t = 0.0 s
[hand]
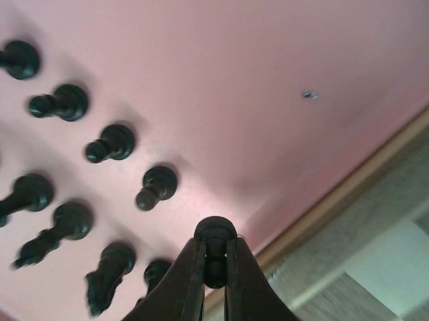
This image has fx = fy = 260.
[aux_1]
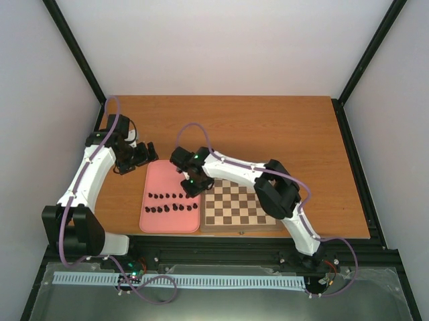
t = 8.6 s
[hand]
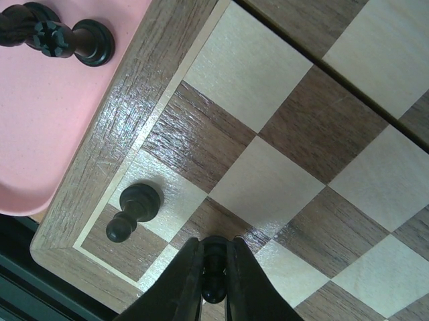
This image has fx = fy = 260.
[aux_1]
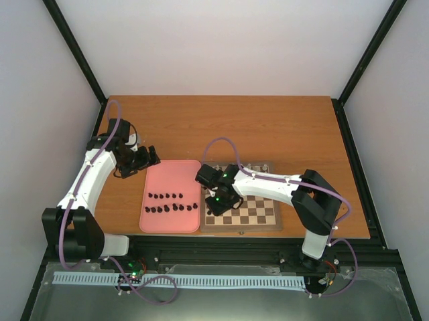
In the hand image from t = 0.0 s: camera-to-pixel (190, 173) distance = 11.7 centimetres.
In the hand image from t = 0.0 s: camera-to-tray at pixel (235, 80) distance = 10.3 centimetres.
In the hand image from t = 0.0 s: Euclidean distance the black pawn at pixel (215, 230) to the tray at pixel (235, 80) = 5.8 centimetres.
